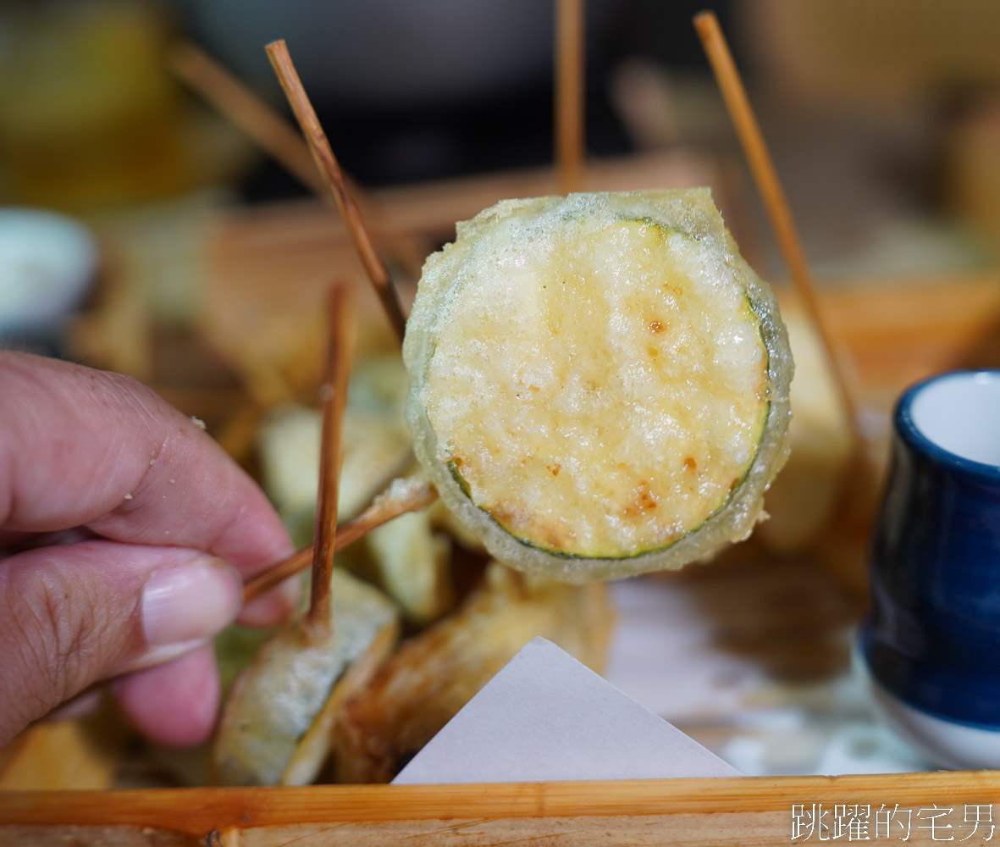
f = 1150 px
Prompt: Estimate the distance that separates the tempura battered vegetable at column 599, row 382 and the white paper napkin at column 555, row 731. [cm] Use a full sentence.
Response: The distance separating the tempura battered vegetable at column 599, row 382 and the white paper napkin at column 555, row 731 is roughly 5.5 centimetres.

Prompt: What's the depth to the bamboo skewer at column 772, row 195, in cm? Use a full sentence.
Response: The distance from the camera to the bamboo skewer at column 772, row 195 is 21.4 centimetres.

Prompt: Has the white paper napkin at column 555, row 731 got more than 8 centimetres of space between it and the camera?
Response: Yes.

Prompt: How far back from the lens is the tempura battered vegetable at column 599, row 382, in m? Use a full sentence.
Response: The range from the camera to the tempura battered vegetable at column 599, row 382 is 0.167 metres.

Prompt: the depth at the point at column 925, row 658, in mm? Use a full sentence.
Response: The estimated depth of the point at column 925, row 658 from the camera is 196 millimetres.

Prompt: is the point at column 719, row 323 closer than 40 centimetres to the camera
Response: Yes.

